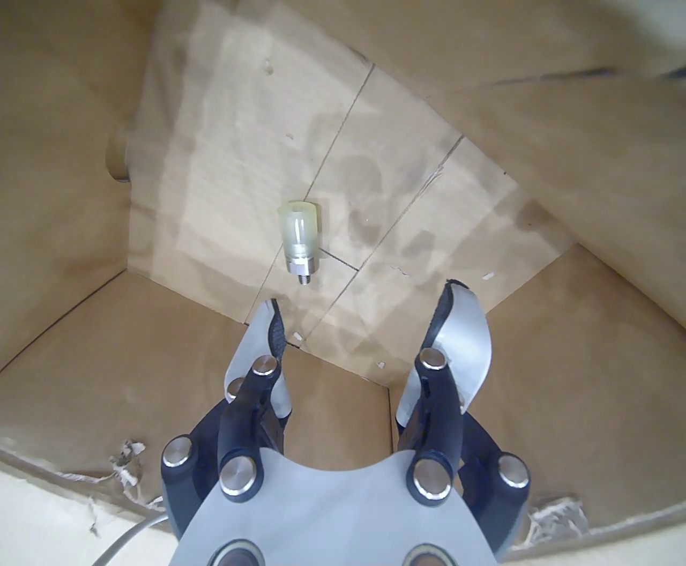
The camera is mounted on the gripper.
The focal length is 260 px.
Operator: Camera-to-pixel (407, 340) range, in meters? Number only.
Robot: 0.250
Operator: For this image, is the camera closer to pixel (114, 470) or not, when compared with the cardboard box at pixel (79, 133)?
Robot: no
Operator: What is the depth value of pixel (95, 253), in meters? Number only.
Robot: 0.172
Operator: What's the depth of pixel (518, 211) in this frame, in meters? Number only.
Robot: 0.166
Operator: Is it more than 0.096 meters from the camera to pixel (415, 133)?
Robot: yes
